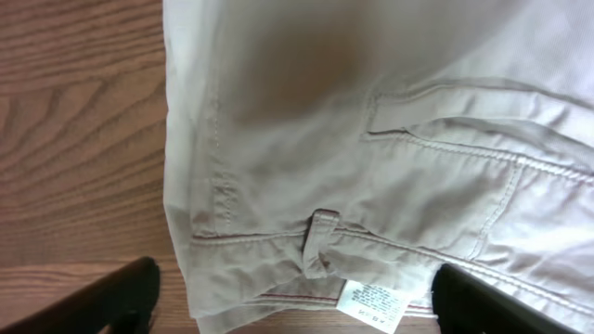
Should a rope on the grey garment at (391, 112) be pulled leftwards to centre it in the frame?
yes
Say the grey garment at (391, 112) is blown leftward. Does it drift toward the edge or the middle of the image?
the middle
